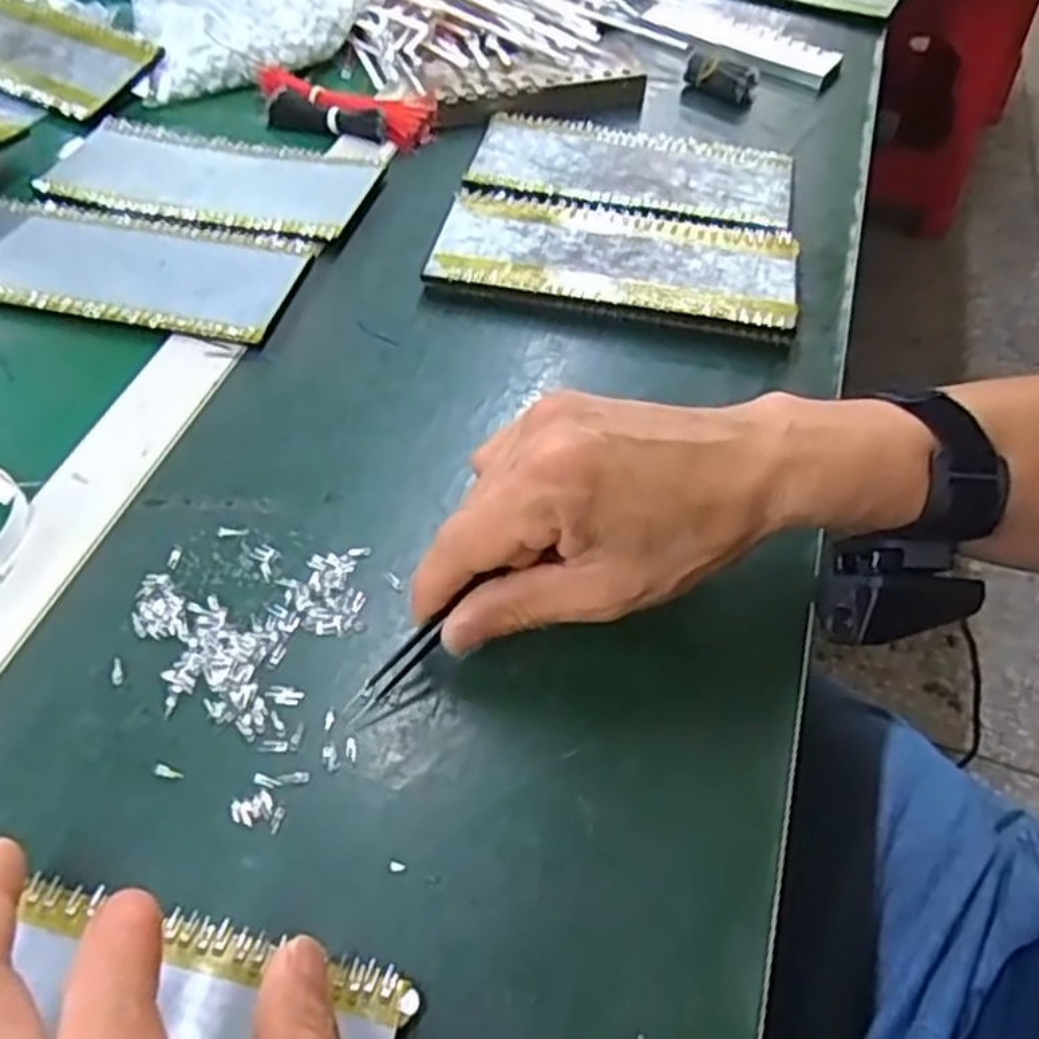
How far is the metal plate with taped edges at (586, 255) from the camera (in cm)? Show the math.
Edge pixels: (437, 236), (795, 295)
Actual size ~ 20.6 cm
Size in the image = sqrt((795 - 437)**2 + (295 - 236)**2) = 363 px
Focal length ~ 880 px
Distance from the camera = focal length * actual size / size in the image = 880 * 20.6 / 363 = 49.9 cm
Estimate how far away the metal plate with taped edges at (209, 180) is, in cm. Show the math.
Edge pixels: (61, 155), (360, 206)
Actual size ~ 18.8 cm
Size in the image = sqrt((360 - 61)**2 + (206 - 155)**2) = 303 px
Distance from the camera = focal length * actual size / size in the image = 880 * 18.8 / 303 = 54.6 cm
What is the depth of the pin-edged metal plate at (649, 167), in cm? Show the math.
Edge pixels: (478, 146), (792, 194)
Actual size ~ 20.2 cm
Size in the image = sqrt((792 - 478)**2 + (194 - 146)**2) = 318 px
Distance from the camera = focal length * actual size / size in the image = 880 * 20.2 / 318 = 55.9 cm
